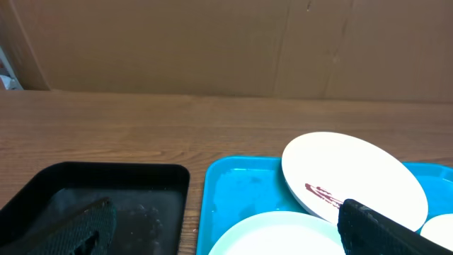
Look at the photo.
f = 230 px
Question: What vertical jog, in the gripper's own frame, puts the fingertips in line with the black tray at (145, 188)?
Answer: down 5.5 in

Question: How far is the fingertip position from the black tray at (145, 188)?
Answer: 9.8 in

